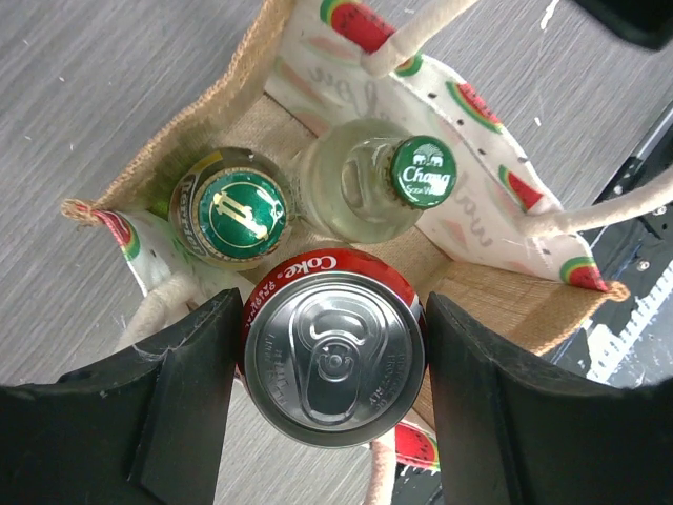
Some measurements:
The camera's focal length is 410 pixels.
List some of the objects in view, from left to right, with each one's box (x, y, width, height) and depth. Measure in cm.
- watermelon print tote bag: [62, 0, 611, 503], 24.2 cm
- clear glass bottle: [290, 119, 166, 124], 16.9 cm

